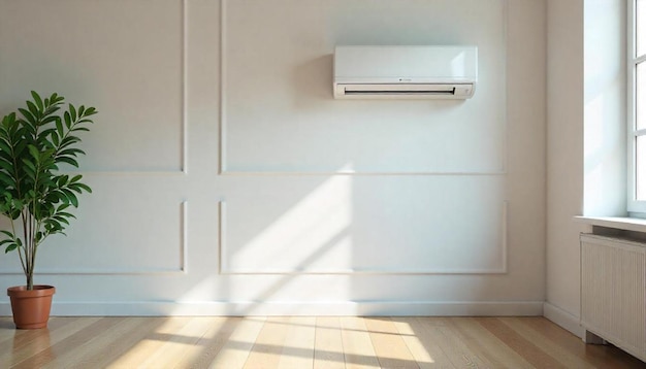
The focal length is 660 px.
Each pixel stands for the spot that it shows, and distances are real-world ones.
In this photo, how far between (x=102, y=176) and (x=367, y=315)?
1953 mm

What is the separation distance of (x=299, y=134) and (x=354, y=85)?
1.60 feet

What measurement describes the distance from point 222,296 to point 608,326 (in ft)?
7.64

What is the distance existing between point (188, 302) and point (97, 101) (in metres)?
1.44

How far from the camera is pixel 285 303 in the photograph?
4320mm

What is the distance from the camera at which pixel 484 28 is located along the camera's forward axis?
4363 millimetres

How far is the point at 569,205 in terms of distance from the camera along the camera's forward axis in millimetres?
3945

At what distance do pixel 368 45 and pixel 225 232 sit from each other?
153 centimetres

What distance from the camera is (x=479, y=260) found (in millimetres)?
4352

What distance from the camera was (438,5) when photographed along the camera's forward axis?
436cm

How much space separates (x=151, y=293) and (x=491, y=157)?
2398 millimetres

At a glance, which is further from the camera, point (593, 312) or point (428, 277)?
point (428, 277)

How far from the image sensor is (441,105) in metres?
4.35

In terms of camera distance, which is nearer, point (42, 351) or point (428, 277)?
point (42, 351)

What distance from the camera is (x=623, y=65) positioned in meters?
3.71

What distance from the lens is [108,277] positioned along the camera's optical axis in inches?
171

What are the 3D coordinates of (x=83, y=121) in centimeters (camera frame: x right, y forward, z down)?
(-147, 407, -39)

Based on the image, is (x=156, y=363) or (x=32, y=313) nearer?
(x=156, y=363)

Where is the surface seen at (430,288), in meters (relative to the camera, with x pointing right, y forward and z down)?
(0.70, 4.34, 0.68)

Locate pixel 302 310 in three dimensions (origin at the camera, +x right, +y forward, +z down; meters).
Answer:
(-0.13, 4.31, 0.82)

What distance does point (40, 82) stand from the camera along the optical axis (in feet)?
14.3
